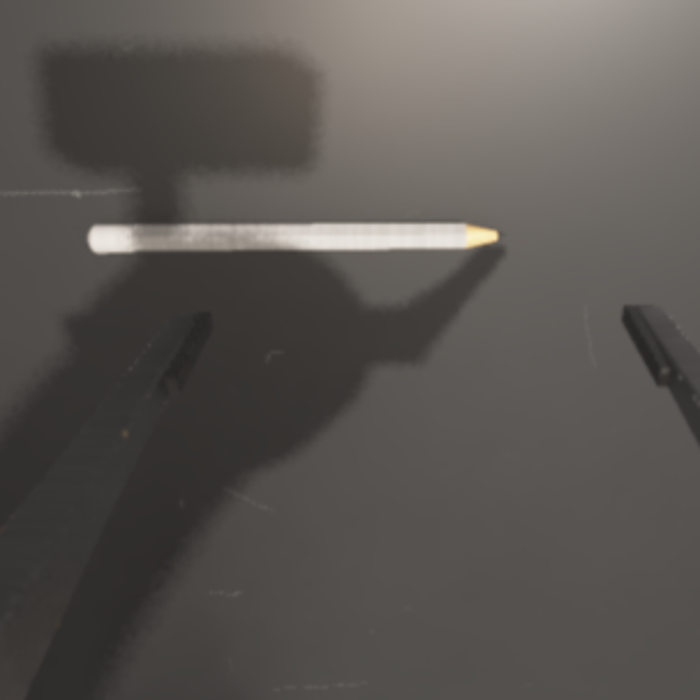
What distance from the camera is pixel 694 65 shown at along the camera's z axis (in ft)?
0.521

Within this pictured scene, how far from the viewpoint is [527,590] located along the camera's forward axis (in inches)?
11.71

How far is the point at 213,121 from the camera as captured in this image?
0.179 meters

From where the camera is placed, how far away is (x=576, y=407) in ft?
0.769

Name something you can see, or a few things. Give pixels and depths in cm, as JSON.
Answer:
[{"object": "pencil", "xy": [287, 236], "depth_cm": 19.0}]

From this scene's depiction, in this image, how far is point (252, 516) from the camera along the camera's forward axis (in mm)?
275

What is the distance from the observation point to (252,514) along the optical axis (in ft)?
0.899

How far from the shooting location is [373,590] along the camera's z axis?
0.985 feet

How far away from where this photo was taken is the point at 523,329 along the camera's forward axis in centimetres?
21.5
